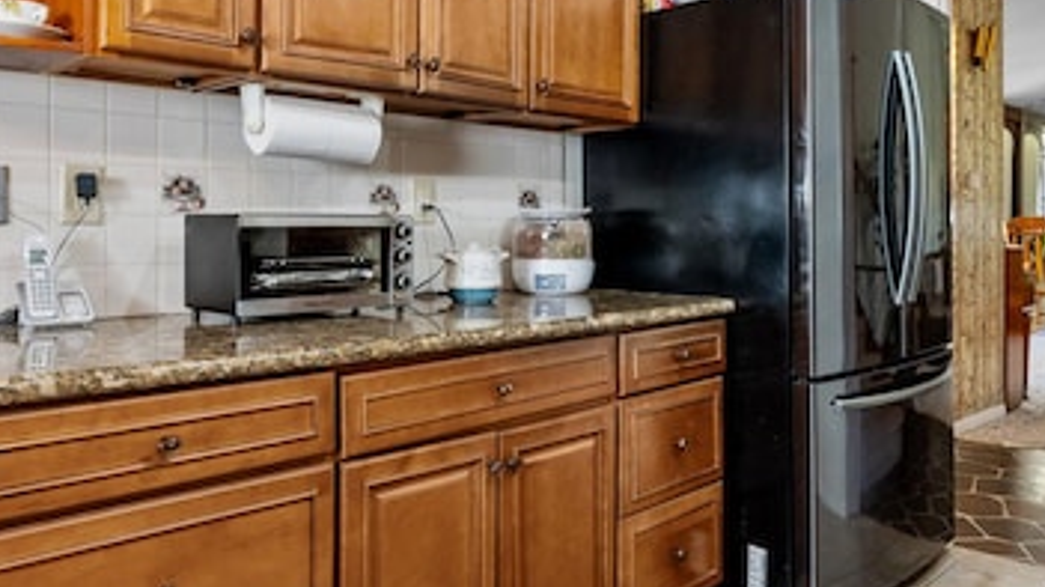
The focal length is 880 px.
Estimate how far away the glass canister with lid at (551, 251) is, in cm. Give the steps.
Opposite edges: (508, 251), (593, 251)
True size ≈ 23.8 cm
Apparent size = 593 - 508 = 85 px
Distance from the camera = focal length × true size / apparent size = 880 × 23.8 / 85 = 246.4 cm
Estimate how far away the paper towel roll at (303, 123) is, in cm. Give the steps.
Opposite edges: (240, 117), (383, 132)
True size ≈ 32.1 cm
Apparent size = √((383 - 240)² + (132 - 117)²) = 144 px
Distance from the camera = focal length × true size / apparent size = 880 × 32.1 / 144 = 196.2 cm
